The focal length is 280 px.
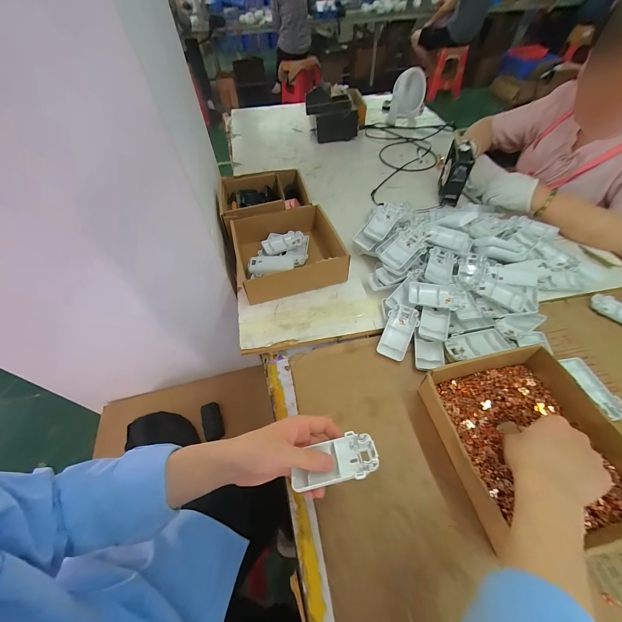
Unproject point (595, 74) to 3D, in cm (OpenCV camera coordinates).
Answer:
(65.1, -54.2, 63.0)

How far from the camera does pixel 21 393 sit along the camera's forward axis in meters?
1.123

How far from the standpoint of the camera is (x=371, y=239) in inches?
22.55

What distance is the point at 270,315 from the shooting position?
52.3 centimetres

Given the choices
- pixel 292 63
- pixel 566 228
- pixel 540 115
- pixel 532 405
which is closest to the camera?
pixel 532 405

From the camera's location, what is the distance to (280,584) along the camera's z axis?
809mm

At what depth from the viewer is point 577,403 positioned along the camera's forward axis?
359 millimetres

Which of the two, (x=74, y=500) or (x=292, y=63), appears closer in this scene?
(x=74, y=500)

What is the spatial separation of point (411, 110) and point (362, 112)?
0.680ft

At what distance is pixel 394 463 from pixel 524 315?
13.36 inches

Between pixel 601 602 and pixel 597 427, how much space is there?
174 millimetres

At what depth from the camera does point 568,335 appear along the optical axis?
478mm

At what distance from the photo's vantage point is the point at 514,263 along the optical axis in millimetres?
538

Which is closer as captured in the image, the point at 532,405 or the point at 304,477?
the point at 304,477

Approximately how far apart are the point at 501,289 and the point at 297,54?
2145 millimetres

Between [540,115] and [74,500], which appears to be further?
[540,115]

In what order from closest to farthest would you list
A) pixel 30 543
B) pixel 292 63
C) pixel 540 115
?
pixel 30 543
pixel 540 115
pixel 292 63

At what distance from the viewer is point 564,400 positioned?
1.222 ft

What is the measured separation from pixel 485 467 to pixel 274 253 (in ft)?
1.638

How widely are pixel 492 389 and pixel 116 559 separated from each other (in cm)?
58.9

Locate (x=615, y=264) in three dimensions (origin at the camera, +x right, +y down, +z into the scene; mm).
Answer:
(625, -95, 564)

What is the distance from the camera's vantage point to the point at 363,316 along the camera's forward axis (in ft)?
1.686

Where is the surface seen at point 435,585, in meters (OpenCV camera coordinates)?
(0.136, 0.301, 0.302)
